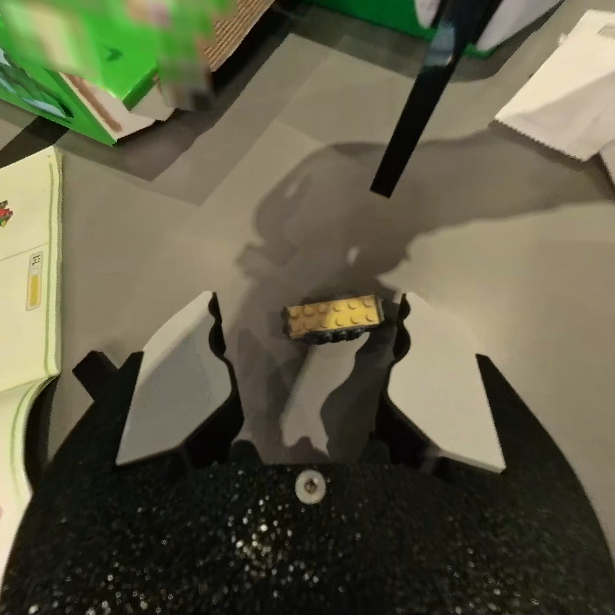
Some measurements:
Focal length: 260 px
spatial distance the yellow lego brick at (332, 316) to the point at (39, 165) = 0.282 m
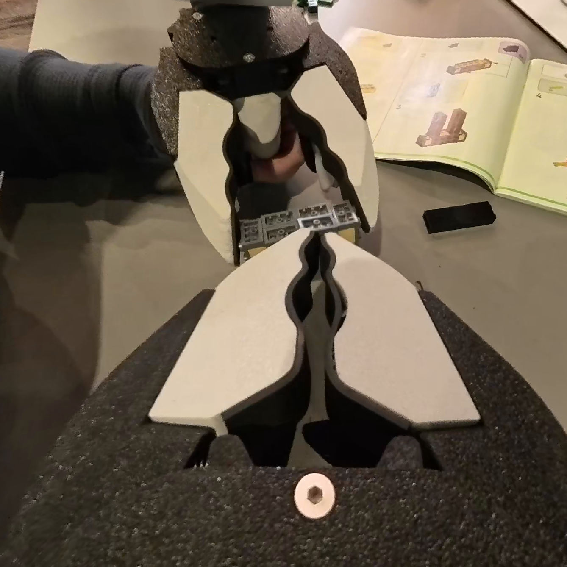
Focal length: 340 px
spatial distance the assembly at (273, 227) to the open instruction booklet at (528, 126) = 0.265 m
